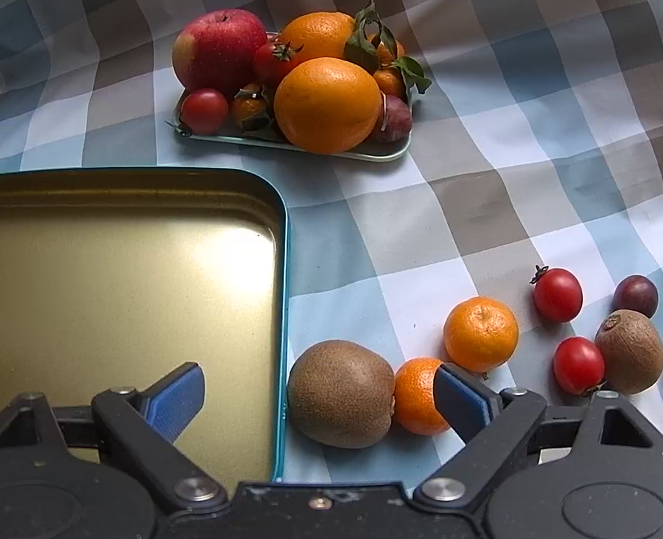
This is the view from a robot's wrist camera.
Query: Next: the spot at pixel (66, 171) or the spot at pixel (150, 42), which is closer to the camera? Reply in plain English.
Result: Should be the spot at pixel (66, 171).
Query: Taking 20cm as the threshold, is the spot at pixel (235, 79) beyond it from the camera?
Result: yes
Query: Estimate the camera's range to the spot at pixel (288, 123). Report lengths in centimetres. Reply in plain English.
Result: About 26.6cm from the camera.
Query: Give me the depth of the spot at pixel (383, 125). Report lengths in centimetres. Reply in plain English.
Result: 29.0cm, roughly.
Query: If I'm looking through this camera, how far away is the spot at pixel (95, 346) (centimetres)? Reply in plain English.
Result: Approximately 22.8cm.
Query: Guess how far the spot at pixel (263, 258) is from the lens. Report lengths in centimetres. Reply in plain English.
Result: The spot at pixel (263, 258) sits about 26.4cm away.
